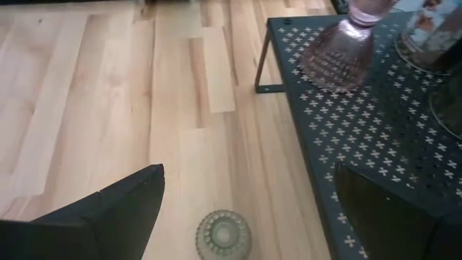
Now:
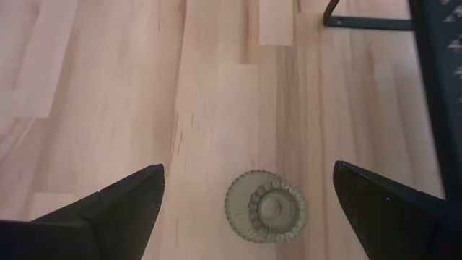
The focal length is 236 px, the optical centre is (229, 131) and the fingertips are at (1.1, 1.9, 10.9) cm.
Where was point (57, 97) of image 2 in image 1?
[50, 176]
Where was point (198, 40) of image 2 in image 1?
[163, 116]
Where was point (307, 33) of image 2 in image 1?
[245, 100]
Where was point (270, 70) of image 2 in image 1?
[220, 130]
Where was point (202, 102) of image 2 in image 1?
[170, 163]
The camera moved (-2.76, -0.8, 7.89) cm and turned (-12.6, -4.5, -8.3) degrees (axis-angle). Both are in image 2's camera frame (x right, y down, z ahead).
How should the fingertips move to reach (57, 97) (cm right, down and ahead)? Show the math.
Match in image 1: (50, 176)
Lens distortion: small
Without the rotation = (50, 176) rotated by (12.6, 4.5, 8.3) degrees = (78, 99)
Shift in x = 78 - 57 = 21 px
Pixels from centre = 78 - 229 = -151 px
Depth = (focal length · move right - pixels from centre · move ahead) / shift = (236 · (-2.76) - (-151) · 7.89) / 21 = (-651.36 - (-1191.39)) / 21 = 540.03 / 21 = 25.7 cm
Right of the camera ≈ -19.0 cm
Down from the camera ≈ -3.7 cm
Offset = (right, down, depth) - fingertips = (-19.0, -3.7, 25.7) - (1.1, 1.9, 10.9) = (-20.1, -5.6, 14.8) cm
Between the fingers? no
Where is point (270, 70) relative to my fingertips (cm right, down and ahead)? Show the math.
Match in image 1: (220, 130)
Lens distortion: small
Without the rotation = (220, 130) rotated by (12.6, 4.5, 8.3) degrees = (243, 77)
Shift in x = 243 - 270 = -27 px
Pixels from centre = 243 - 229 = 14 px
Depth = (focal length · move right - pixels from centre · move ahead) / shift = (236 · (-2.76) - 14 · 7.89) / (-27) = (-651.36 - 110.46) / (-27) = -761.82 / (-27) = 28.2 cm
Right of the camera = (x - centre x) · depth / focal length = (270 - 229) · 28.2 / 236 = 4.9 cm
Down from the camera = (y - centre y) · depth / focal length = (70 - 131) · 28.2 / 236 = -7.3 cm
Offset = (right, down, depth) - fingertips = (4.9, -7.3, 28.2) - (1.1, 1.9, 10.9) = (3.8, -9.2, 17.3) cm
Between the fingers? no
